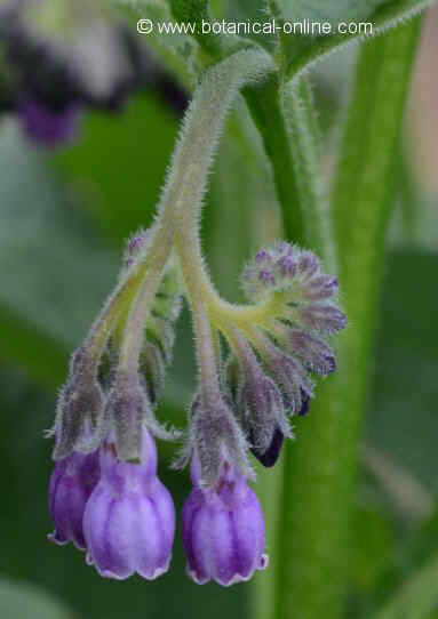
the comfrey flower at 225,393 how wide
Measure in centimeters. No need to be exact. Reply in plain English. Measured across, the comfrey flower at 225,393 comes to 2 cm.
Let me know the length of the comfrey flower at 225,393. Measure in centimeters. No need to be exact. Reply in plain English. Physically, the comfrey flower at 225,393 is about 5 cm in length.
